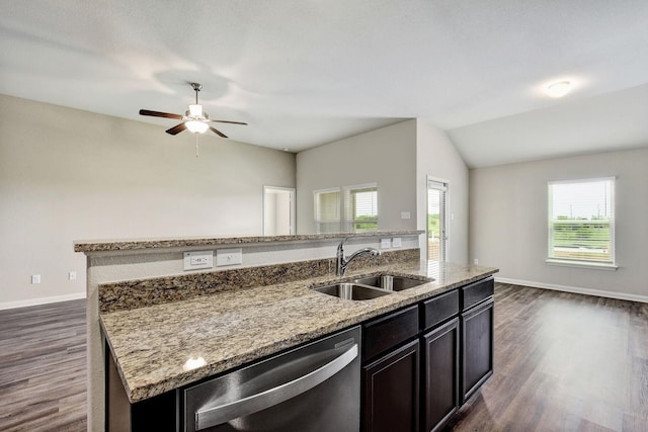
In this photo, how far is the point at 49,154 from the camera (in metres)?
4.25

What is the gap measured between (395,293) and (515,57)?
2752mm

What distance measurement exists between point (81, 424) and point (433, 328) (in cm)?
222

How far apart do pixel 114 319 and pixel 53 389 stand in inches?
73.7

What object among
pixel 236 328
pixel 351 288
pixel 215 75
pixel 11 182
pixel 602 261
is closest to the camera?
pixel 236 328

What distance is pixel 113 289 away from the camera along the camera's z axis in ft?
3.89

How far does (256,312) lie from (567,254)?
19.5 feet

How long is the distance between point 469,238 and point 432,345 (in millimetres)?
5158

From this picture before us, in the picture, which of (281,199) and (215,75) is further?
(281,199)

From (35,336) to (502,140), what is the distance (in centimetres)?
687

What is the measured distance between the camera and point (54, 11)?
2.26 meters

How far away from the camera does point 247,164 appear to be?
621 centimetres

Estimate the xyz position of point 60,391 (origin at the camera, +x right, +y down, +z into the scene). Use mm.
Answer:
(-1938, 1287, 2184)

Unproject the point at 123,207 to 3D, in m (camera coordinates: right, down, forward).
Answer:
(-3.23, -0.13, 4.78)

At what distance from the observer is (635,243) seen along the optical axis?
14.7 feet

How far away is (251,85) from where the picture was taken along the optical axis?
351 cm

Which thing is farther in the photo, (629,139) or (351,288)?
(629,139)

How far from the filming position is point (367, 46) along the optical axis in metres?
2.68

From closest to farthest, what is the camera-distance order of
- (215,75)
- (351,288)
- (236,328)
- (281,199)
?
(236,328) < (351,288) < (215,75) < (281,199)

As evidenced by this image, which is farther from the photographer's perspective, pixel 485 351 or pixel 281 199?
pixel 281 199

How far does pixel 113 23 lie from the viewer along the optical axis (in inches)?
94.1

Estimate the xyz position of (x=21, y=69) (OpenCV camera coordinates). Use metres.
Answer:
(-3.27, -1.59, 3.21)

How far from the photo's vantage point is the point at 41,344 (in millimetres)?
2928
